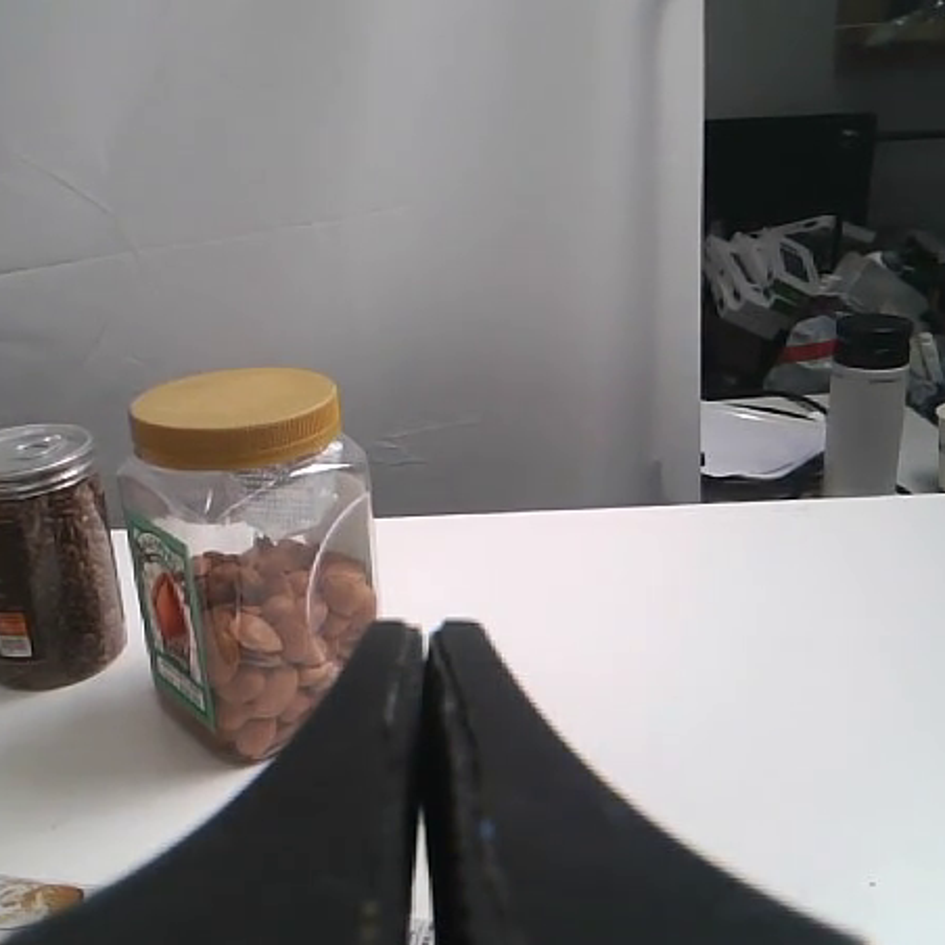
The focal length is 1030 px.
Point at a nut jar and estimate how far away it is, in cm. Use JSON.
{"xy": [247, 481], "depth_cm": 44.2}
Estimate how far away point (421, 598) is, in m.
0.612
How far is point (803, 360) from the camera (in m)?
3.183
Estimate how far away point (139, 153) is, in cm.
88.3
